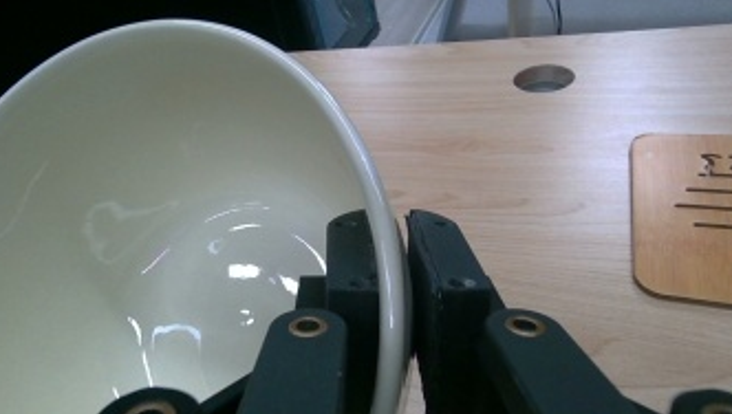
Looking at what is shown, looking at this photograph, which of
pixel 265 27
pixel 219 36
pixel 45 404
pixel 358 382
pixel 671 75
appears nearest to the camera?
pixel 358 382

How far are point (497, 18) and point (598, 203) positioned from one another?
1693 millimetres

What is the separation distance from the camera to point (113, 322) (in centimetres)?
17.0

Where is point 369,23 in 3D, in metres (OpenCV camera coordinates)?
(0.012, -0.760, 2.004)

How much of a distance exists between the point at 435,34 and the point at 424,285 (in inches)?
70.69

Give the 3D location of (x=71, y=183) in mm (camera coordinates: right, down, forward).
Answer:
(-103, -8, 163)

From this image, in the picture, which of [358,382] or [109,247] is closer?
[358,382]

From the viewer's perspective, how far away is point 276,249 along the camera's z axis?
0.164 metres

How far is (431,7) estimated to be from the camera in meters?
2.309

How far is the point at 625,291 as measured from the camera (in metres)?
0.248

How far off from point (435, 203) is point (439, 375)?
25.7 cm

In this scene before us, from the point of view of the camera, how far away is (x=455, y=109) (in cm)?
41.5

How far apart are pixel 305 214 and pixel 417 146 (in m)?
0.236

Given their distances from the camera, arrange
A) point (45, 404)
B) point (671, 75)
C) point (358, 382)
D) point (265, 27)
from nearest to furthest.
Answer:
point (358, 382), point (45, 404), point (671, 75), point (265, 27)

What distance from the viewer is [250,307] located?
16.1 cm

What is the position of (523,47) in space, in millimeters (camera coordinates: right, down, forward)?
(152, -155, 474)

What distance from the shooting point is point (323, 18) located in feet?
5.629

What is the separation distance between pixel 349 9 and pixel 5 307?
1.912 meters

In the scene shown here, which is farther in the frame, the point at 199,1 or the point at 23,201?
the point at 199,1

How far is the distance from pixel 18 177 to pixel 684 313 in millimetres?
287

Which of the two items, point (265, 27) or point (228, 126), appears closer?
point (228, 126)

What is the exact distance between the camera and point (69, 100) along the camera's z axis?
0.147m

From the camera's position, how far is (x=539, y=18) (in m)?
1.579
